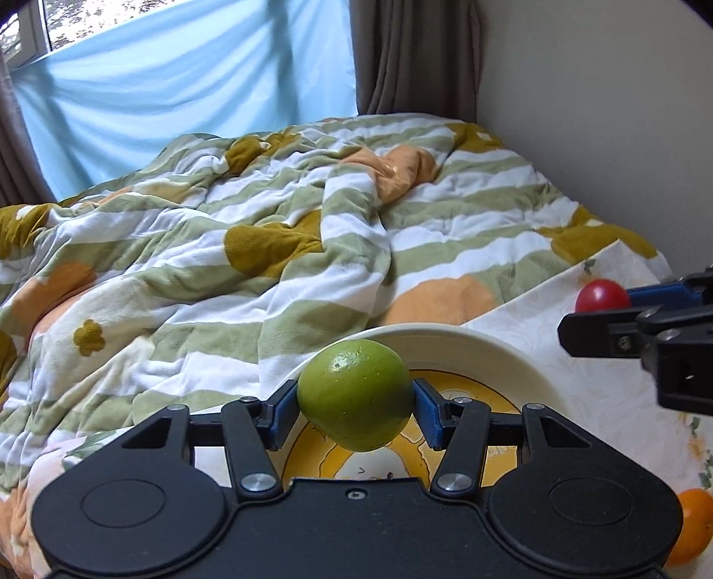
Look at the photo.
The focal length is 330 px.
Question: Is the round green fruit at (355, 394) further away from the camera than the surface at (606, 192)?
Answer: no

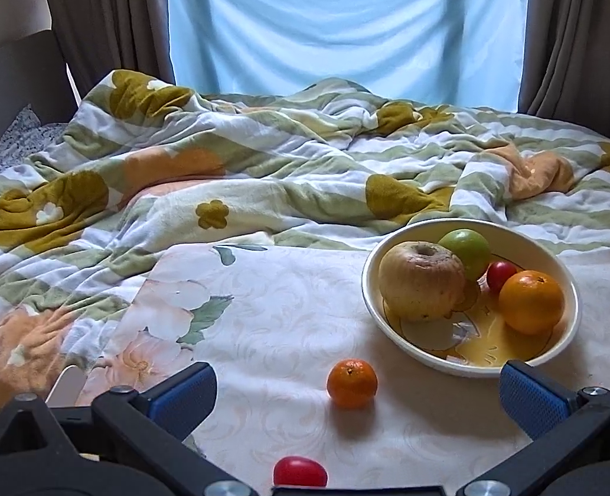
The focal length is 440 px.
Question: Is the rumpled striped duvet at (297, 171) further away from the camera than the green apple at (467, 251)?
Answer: yes

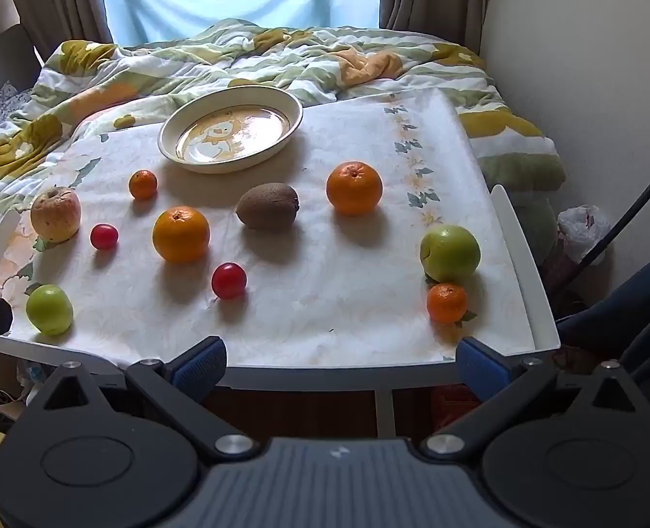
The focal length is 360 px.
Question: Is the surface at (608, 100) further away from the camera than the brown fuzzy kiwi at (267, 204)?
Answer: yes

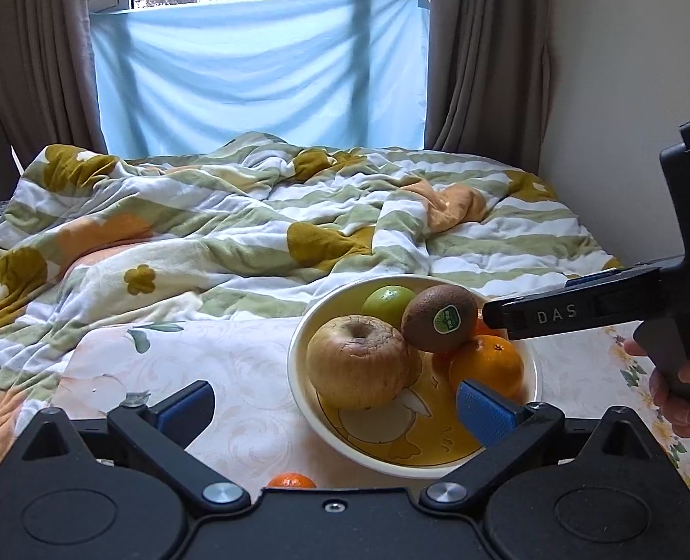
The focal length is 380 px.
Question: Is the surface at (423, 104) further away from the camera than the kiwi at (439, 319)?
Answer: yes

